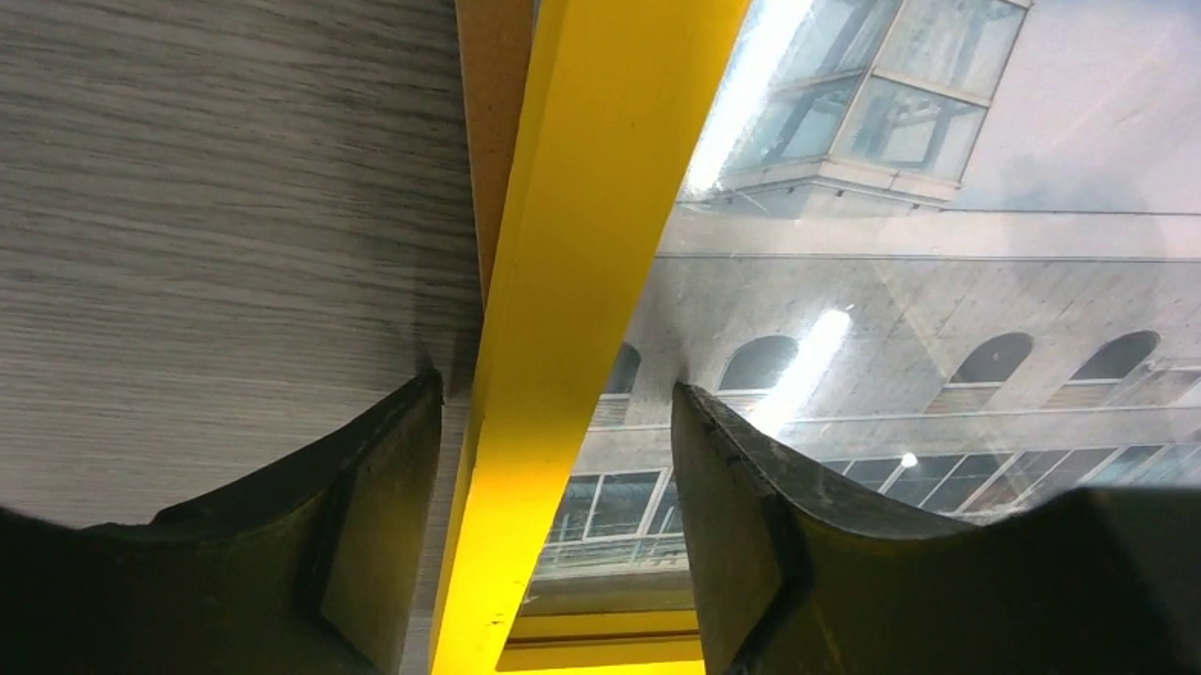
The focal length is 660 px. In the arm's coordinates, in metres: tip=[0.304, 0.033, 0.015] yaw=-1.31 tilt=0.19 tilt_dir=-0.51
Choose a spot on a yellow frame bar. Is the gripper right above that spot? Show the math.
Yellow frame bar: at (644, 3)
Spot straight below the gripper: (554, 391)
Error right in the image ≈ 0.008 m
Error up in the image ≈ 0.090 m
Image right, in the arm's axes = (cos(yaw), sin(yaw)) = (cos(-1.31), sin(-1.31)) = (0.258, -0.966)
Image up, in the arm's axes = (-sin(yaw), cos(yaw)) = (0.966, 0.258)
Move = error right × image right + error up × image up = 0.008 × (0.258, -0.966) + 0.090 × (0.966, 0.258) = (0.089, 0.015) m
Target = tip + move = (0.304, 0.033) + (0.089, 0.015) = (0.393, 0.048) m
Length of the move = √(0.089² + 0.015²) = 0.090 m
Lined up (within 0.02 m)? 0.090 ≥ 0.02, so no
